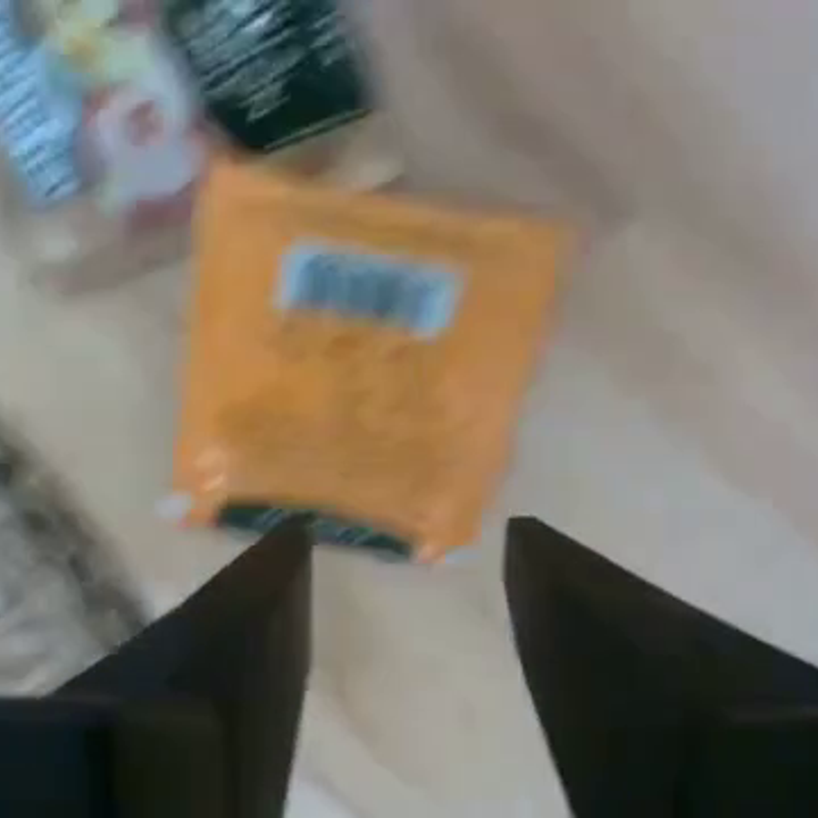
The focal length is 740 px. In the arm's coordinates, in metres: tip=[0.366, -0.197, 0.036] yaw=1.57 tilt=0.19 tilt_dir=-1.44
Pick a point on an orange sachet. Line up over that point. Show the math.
Orange sachet: at (373, 305)
Where the gripper would land: (431, 432)
Error right in the picture ≈ -0.012 m
Error up in the picture ≈ 0.025 m
Picture right, in the arm's axes = (cos(yaw), sin(yaw)) = (cos(1.57), sin(1.57)) = (0.001, 1.000)
Picture up, in the arm's axes = (-sin(yaw), cos(yaw)) = (-1.000, 0.001)
Move = error right × picture right + error up × picture up = -0.012 × (0.001, 1.000) + 0.025 × (-1.000, 0.001) = (-0.025, -0.012) m
Target = tip + move = (0.366, -0.197) + (-0.025, -0.012) = (0.341, -0.209) m
Length of the move = √((-0.025)² + (-0.012)²) = 0.028 m
Lined up before moving (within 0.02 m)? 0.028 ≥ 0.02, so no
